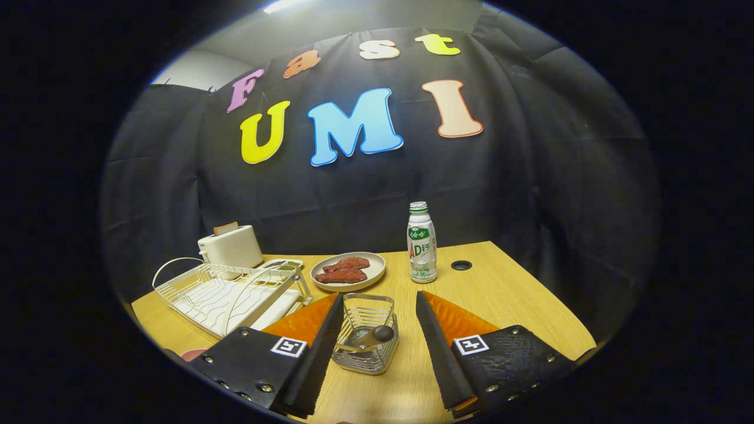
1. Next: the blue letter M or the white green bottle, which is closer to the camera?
Of the blue letter M and the white green bottle, the lower depth value goes to the white green bottle.
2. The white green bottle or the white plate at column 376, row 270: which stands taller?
Of the white green bottle and the white plate at column 376, row 270, the white green bottle is taller.
